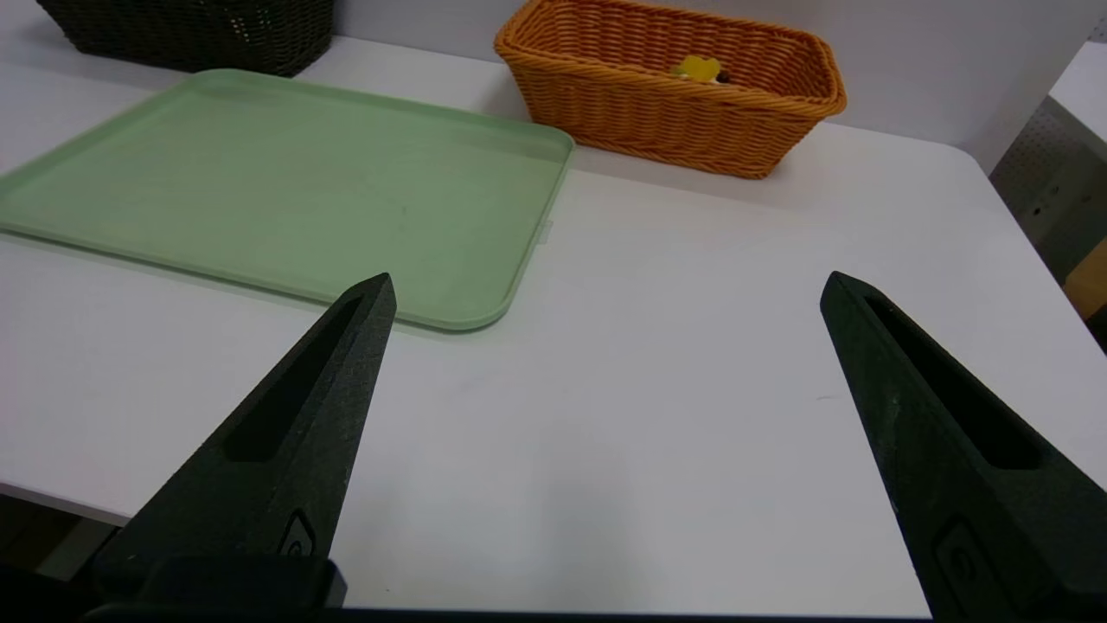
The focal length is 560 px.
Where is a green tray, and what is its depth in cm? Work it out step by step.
Pixel: (271, 183)
Edge pixels: (69, 142), (537, 236)
Size in the image = √((537 − 69)² + (236 − 142)²) = 477 px
Real size ≈ 38.1 cm
Depth = focal length × real size ÷ size in the image = 560 × 38.1 ÷ 477 = 44.7 cm
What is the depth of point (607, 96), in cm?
46.8
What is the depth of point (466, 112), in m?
0.526
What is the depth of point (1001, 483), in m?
0.069
